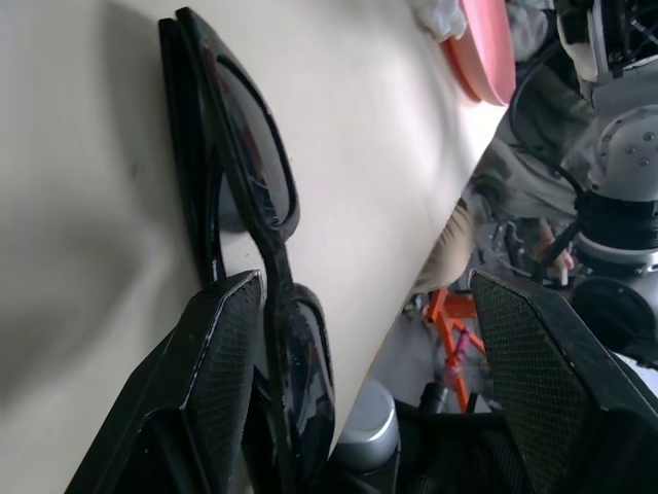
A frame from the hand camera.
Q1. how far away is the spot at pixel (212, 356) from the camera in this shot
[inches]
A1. 3

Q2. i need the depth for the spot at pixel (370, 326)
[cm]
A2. 20

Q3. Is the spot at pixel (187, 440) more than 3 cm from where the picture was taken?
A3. yes

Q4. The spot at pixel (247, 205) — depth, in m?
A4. 0.11

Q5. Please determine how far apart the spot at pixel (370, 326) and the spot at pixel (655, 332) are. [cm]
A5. 24

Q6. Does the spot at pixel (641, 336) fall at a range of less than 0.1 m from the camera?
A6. no

